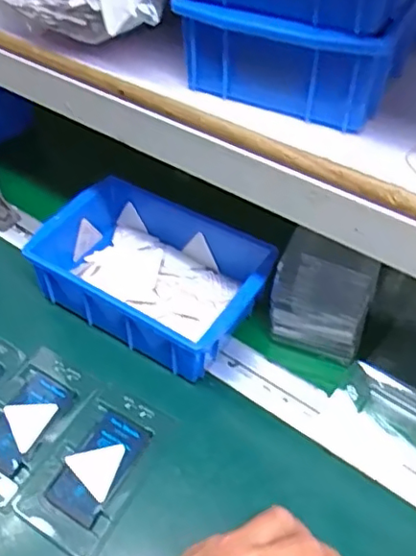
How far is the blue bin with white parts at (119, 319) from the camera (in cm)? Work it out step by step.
Opposite edges: (52, 215), (240, 322)
Physical size ≈ 20.5 cm
Apparent size = √((240 - 52)² + (322 - 215)²) = 216 px
Focal length ≈ 590 px
Distance from the camera = focal length × physical size / apparent size = 590 × 20.5 / 216 = 56.0 cm
